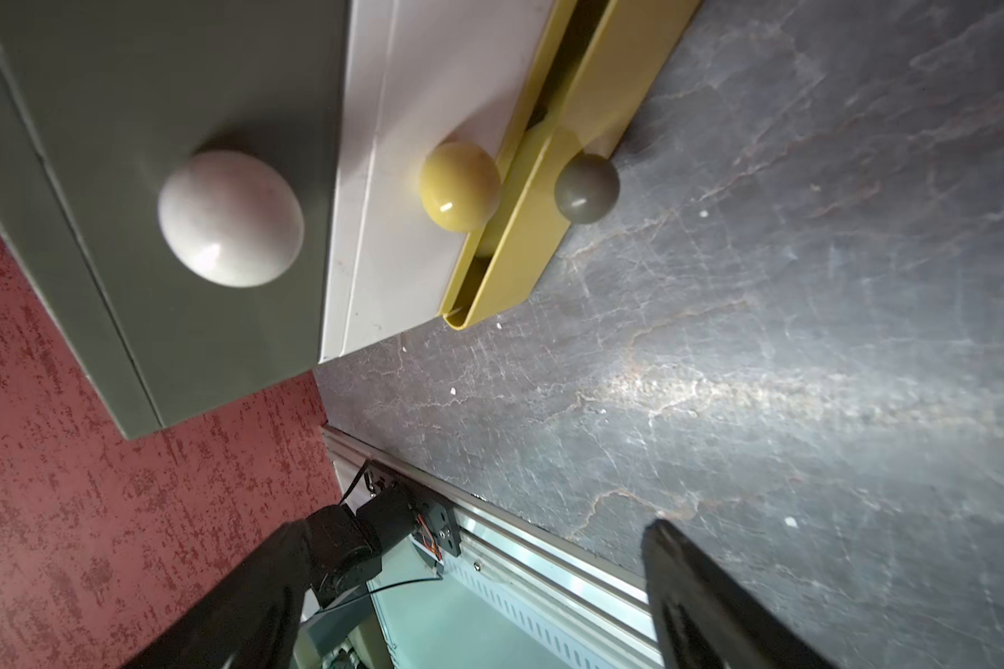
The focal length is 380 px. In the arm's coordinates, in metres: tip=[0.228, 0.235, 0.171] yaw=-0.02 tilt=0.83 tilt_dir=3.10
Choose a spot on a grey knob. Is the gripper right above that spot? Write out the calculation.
Grey knob: pixel (589, 186)
Where the gripper would land: (705, 342)
Offset right in the picture ≈ -0.047 m
Offset up in the picture ≈ 0.069 m
Picture right, in the arm's axes = (cos(yaw), sin(yaw)) = (cos(-0.02), sin(-0.02)) = (1.000, -0.020)
Picture up, in the arm's axes = (-sin(yaw), cos(yaw)) = (0.020, 1.000)
Move = offset right · picture right + offset up · picture up = -0.047 · (1.000, -0.020) + 0.069 · (0.020, 1.000) = (-0.046, 0.070) m
New position = tip + move = (0.228, 0.235) + (-0.046, 0.070) = (0.182, 0.305) m
Length of the move = √((-0.046)² + 0.070²) = 0.084 m
Lined up (within 0.02 m)? 0.084 ≥ 0.02, so no
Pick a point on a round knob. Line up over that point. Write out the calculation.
Round knob: pixel (230, 216)
Where the gripper would land: (705, 342)
Offset right in the picture ≈ -0.049 m
Offset up in the picture ≈ 0.071 m
Picture right, in the arm's axes = (cos(yaw), sin(yaw)) = (cos(-0.02), sin(-0.02)) = (1.000, -0.020)
Picture up, in the arm's axes = (-sin(yaw), cos(yaw)) = (0.020, 1.000)
Move = offset right · picture right + offset up · picture up = -0.049 · (1.000, -0.020) + 0.071 · (0.020, 1.000) = (-0.048, 0.072) m
New position = tip + move = (0.228, 0.235) + (-0.048, 0.072) = (0.180, 0.307) m
Length of the move = √((-0.048)² + 0.072²) = 0.087 m
Lined up already (within 0.02 m)? 0.087 ≥ 0.02, so no
